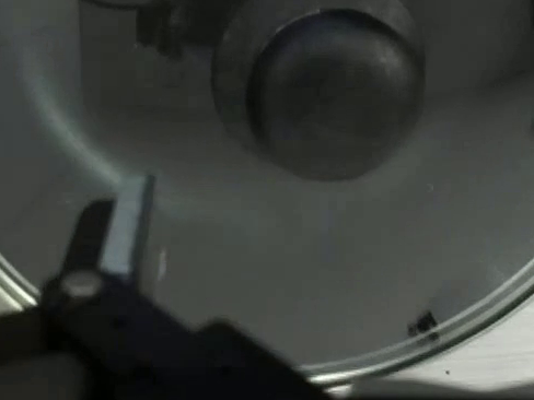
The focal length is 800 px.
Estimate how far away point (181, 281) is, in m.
0.288
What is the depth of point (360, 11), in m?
0.205
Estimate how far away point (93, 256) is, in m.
0.125
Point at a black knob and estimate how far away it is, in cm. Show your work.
Location: (337, 68)
Endpoints: (276, 162), (388, 28)
Span in pixels = sqrt((388 - 276)**2 + (162 - 28)**2) = 175 px
True span ~ 4.5 cm
Depth = focal length * true span / span in pixels = 800 * 4.5 / 175 = 20.6 cm
